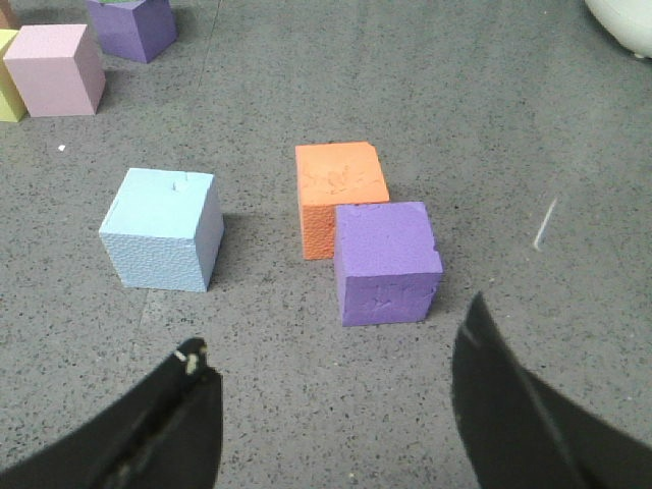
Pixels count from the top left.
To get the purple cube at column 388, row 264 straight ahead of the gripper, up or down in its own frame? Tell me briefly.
It's down in the gripper's frame.

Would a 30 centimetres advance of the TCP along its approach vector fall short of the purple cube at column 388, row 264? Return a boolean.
False

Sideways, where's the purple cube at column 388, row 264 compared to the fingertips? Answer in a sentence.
The horizontal offset in the image from the tool tip to the purple cube at column 388, row 264 is 4 centimetres right.

